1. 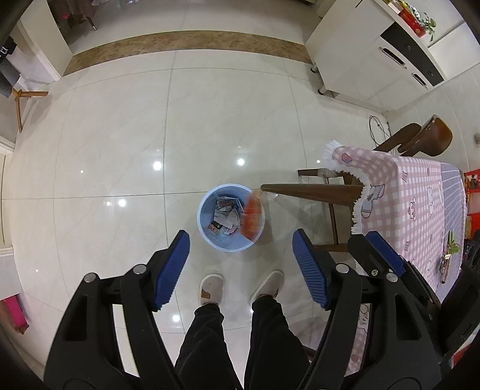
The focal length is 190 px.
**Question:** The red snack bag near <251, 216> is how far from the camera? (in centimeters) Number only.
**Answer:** 71.7

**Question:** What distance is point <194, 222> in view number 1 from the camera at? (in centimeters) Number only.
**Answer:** 85.4

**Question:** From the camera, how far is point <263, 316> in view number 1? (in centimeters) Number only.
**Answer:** 60.2

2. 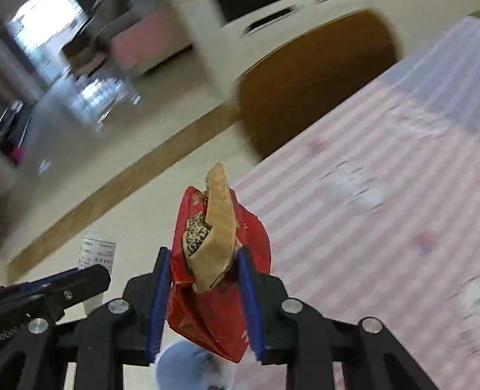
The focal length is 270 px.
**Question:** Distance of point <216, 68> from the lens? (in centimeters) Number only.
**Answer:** 131.6

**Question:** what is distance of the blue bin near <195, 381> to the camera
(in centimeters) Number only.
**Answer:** 78.0

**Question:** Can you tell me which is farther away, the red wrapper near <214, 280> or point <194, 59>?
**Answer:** point <194, 59>

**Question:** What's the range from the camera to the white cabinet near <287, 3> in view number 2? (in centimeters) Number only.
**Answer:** 92.0

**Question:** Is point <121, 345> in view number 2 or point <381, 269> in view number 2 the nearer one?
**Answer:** point <121, 345> in view number 2

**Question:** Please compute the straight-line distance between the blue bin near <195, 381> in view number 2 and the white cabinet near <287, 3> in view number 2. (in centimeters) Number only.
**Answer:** 150.8

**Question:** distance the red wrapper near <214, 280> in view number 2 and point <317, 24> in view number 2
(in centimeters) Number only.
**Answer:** 131.7

